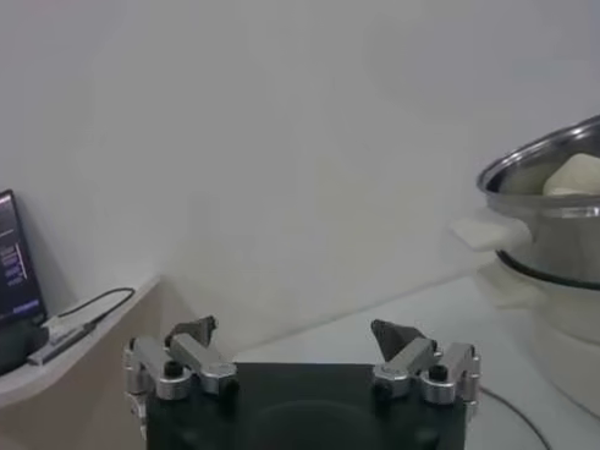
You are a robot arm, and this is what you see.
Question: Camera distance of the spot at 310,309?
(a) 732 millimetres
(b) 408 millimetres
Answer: a

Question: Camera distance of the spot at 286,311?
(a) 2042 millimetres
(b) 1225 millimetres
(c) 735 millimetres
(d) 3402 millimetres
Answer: c

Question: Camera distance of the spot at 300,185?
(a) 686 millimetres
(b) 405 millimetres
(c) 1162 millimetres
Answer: a

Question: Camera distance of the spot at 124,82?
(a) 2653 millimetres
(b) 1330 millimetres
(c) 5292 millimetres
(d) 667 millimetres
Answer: d

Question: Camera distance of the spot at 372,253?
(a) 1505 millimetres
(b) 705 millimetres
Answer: b

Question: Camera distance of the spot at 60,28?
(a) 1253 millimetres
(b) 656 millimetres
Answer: b

